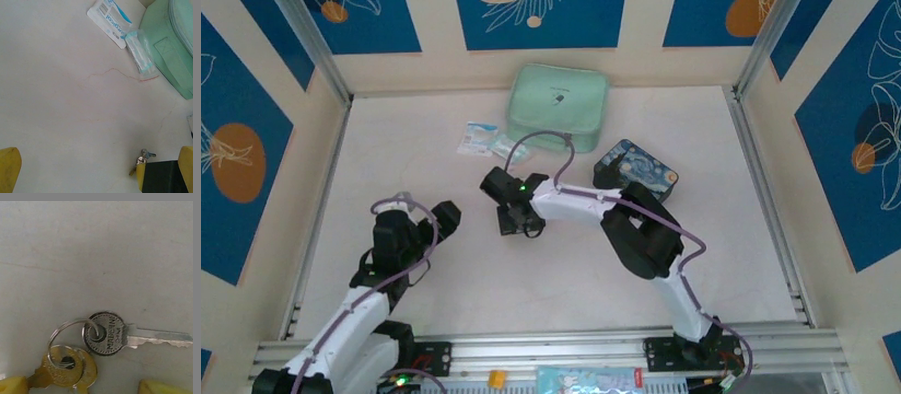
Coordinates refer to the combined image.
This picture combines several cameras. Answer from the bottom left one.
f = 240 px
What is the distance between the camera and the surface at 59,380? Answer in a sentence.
The z-distance from the camera to the surface at 59,380 is 9.2 centimeters.
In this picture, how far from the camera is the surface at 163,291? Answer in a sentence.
The surface at 163,291 sits 8.8 centimeters from the camera.
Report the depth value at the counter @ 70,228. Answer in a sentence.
The depth of the counter @ 70,228 is 8.6 centimeters.
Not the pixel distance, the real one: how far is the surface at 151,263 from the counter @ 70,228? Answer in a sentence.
Taking depth into account, the surface at 151,263 and the counter @ 70,228 are 3.1 centimeters apart.
